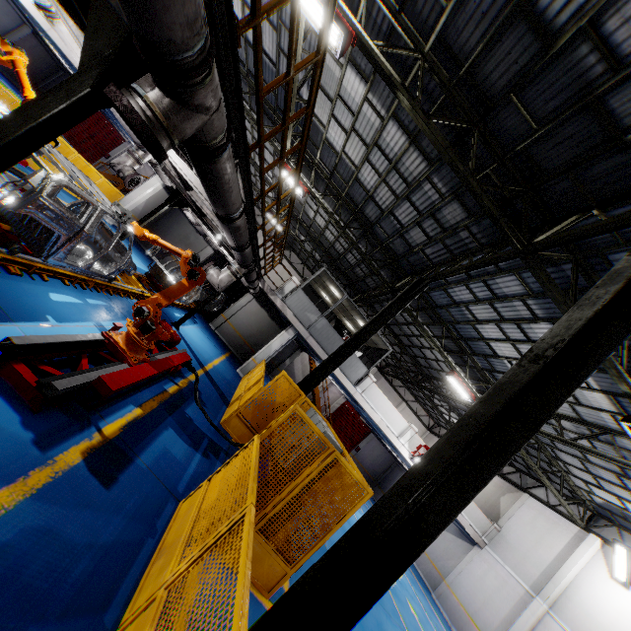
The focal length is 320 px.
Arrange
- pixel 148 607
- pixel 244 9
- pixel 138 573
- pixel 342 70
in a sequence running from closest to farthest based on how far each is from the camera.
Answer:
pixel 148 607
pixel 138 573
pixel 342 70
pixel 244 9

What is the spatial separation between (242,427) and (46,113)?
788 cm

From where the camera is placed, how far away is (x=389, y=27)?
7199 millimetres

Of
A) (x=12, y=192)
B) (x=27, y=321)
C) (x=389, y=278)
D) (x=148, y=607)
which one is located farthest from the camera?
(x=389, y=278)

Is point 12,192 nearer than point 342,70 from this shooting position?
Yes

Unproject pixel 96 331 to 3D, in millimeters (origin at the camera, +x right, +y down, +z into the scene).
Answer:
(-4457, 331, 6410)

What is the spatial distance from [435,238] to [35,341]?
11.0 m

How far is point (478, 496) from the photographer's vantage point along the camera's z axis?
21188 mm

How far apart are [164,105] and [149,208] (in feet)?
60.2

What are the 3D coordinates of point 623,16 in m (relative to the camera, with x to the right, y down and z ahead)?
(4.28, -4.16, 4.38)

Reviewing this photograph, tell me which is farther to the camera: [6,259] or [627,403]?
[627,403]

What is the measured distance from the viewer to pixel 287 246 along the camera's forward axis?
1152 inches

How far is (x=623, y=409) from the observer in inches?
374

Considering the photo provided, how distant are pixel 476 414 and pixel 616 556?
17.3 metres

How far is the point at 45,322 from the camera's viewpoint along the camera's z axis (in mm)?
5148

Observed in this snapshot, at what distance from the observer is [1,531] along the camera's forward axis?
100 inches

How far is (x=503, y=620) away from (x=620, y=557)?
19.6 feet

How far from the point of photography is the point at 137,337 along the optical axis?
5.77m

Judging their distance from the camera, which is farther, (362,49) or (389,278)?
(389,278)

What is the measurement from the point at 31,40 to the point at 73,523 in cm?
3624

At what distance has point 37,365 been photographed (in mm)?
4008

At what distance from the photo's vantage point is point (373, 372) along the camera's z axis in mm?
29828

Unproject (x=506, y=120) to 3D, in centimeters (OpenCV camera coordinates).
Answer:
(397, -405, 656)
